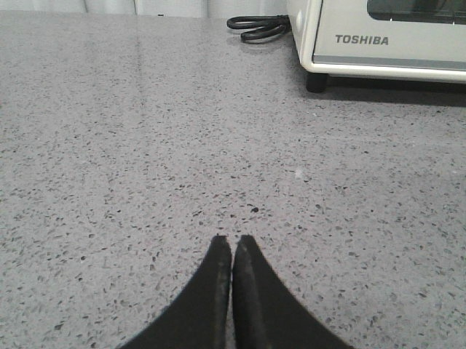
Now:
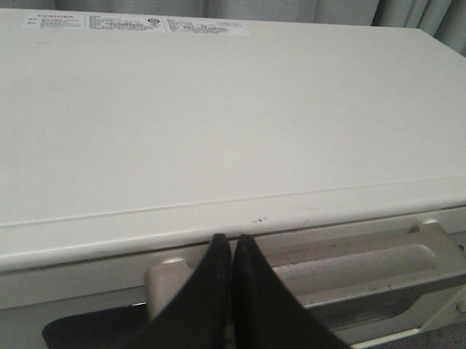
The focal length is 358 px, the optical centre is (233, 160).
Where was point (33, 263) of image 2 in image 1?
out of view
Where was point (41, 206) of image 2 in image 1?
out of view
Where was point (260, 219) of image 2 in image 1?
out of view
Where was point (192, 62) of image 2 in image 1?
out of view
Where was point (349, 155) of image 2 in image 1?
out of view
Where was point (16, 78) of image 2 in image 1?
out of view
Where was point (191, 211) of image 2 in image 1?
out of view
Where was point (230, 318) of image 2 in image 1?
on the gripper
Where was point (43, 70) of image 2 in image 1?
out of view
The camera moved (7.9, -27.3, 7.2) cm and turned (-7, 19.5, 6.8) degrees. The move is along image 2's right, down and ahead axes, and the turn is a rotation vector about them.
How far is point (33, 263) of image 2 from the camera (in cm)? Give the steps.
Match in image 1: out of view, so can't triangulate
Depth ≈ 11.4 cm
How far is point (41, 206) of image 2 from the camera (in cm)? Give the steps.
Match in image 1: out of view, so can't triangulate
Depth ≈ 12.5 cm
